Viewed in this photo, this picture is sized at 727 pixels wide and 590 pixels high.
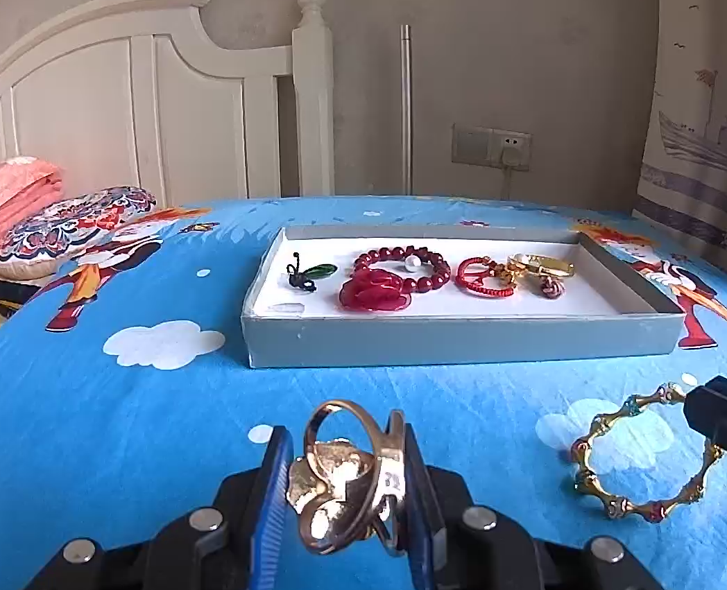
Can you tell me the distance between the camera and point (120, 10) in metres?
0.79

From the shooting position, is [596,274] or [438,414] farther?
[596,274]

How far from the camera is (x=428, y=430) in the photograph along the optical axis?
0.632ft

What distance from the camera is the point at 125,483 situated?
0.507 feet

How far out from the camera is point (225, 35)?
856mm

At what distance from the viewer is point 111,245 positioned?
43.1 cm

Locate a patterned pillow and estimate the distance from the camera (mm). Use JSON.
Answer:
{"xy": [75, 224], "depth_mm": 633}

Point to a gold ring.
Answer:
[345, 481]

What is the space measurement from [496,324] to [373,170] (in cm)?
78.2

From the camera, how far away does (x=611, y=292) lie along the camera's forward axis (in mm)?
325

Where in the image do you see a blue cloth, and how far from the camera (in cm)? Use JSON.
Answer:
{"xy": [102, 434], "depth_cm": 18.1}

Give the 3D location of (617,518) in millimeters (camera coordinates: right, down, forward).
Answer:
(108, 90, 138)

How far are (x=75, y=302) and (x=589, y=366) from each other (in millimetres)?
408

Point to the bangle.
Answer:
(643, 460)

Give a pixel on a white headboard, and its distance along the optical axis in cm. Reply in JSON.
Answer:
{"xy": [137, 105], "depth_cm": 91.2}

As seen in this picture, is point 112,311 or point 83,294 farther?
point 83,294

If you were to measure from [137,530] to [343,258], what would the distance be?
27.2cm

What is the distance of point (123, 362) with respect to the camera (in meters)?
0.24

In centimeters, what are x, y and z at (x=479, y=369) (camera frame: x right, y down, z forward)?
(6.7, 4.2, 23.8)

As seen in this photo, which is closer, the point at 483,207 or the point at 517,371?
the point at 517,371

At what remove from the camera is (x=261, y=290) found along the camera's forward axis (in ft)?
0.90

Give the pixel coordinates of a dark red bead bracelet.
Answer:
(404, 265)

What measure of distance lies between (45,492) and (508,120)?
974mm
